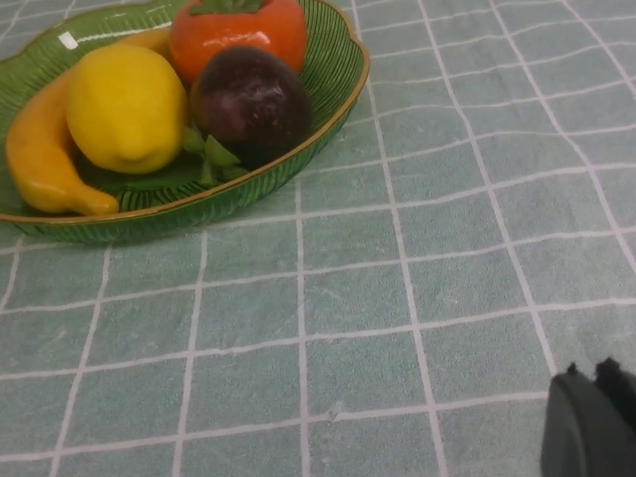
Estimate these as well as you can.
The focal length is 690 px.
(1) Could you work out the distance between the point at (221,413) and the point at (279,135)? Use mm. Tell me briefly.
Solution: Straight line: 147 mm.
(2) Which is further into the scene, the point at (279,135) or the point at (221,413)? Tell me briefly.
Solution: The point at (279,135) is further away.
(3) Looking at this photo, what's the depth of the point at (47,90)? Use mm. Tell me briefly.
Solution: Roughly 388 mm.
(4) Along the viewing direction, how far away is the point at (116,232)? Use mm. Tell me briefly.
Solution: The depth is 323 mm.
